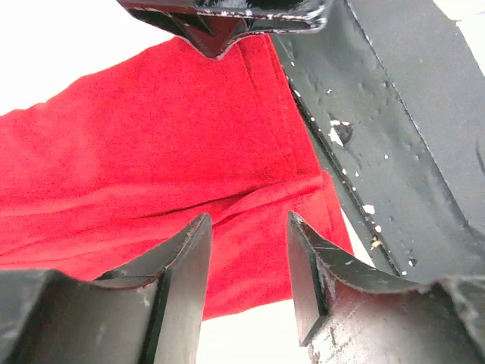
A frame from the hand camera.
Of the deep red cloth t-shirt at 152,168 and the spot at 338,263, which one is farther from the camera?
the deep red cloth t-shirt at 152,168

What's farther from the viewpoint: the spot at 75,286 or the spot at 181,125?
the spot at 181,125

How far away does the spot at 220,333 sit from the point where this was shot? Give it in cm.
roughly 27.2 cm

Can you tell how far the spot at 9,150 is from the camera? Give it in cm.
roughly 25.5 cm

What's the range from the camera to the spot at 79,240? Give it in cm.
roughly 26.3 cm

